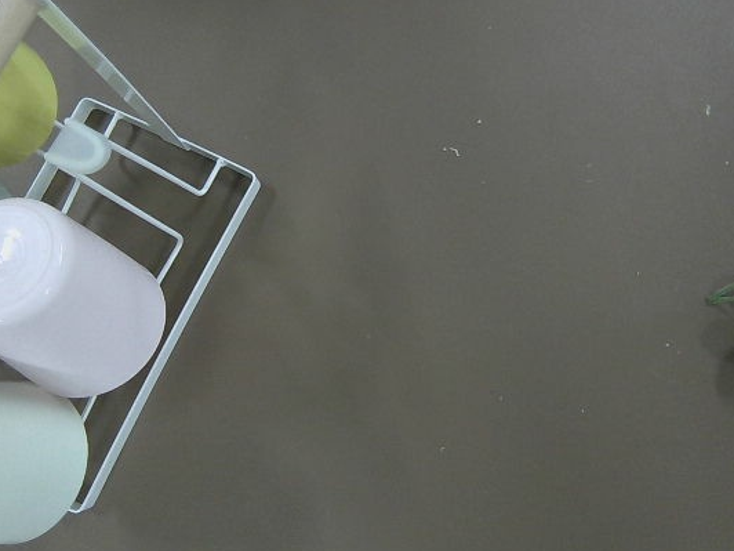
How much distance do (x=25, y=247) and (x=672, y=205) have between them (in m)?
0.36

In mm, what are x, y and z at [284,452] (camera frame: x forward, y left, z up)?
(385, 49, -105)

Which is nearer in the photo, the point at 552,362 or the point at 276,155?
the point at 552,362

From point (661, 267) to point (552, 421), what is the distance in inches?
4.60

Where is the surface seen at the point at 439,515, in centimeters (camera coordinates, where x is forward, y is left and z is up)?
(37.4, -4.2, -13.9)

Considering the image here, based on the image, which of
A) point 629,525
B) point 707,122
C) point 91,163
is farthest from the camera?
point 707,122

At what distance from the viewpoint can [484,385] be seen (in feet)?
1.27

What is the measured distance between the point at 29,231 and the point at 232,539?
21.9 cm

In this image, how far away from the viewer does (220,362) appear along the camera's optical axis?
0.40 meters

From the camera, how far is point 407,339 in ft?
1.29

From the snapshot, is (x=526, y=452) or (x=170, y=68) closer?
(x=526, y=452)

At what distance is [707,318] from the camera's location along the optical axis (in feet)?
1.27

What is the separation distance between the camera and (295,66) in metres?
0.43

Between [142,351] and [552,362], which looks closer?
[142,351]

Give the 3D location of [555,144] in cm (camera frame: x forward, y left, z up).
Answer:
(41.2, -12.1, 8.4)

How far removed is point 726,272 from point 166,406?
352mm

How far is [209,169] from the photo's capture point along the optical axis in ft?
1.37

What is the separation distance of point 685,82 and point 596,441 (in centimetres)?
23.7

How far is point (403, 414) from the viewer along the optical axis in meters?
0.39

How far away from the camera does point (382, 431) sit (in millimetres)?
384

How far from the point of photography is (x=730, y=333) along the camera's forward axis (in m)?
0.39

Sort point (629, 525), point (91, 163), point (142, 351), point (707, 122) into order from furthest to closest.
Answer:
1. point (707, 122)
2. point (629, 525)
3. point (142, 351)
4. point (91, 163)

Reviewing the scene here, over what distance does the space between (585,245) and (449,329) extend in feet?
0.33
